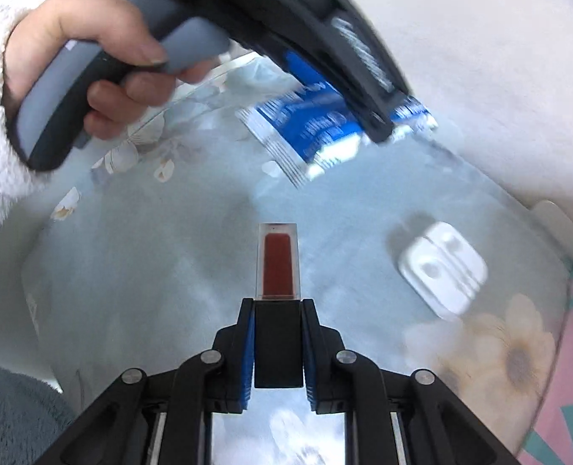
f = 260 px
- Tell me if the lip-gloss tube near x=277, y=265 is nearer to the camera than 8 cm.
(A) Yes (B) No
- (B) No
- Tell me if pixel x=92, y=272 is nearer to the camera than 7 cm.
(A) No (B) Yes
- (A) No
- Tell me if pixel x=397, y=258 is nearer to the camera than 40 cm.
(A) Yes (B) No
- (A) Yes
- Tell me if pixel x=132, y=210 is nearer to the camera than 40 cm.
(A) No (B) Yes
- (B) Yes
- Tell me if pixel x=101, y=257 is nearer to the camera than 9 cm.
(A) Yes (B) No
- (B) No
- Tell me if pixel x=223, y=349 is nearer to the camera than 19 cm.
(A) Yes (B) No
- (A) Yes
